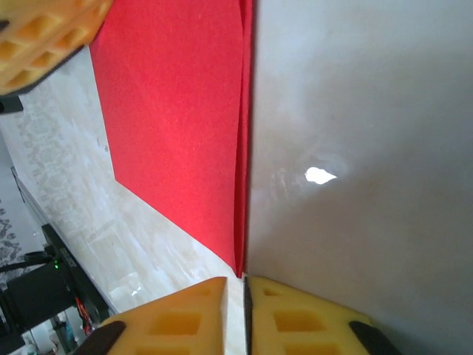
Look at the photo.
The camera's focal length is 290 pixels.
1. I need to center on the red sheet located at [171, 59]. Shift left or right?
left
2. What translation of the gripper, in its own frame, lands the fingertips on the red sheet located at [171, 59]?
2.0 centimeters to the left, 6.7 centimeters up, 2.4 centimeters forward
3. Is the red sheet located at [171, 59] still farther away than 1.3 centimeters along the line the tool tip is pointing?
yep
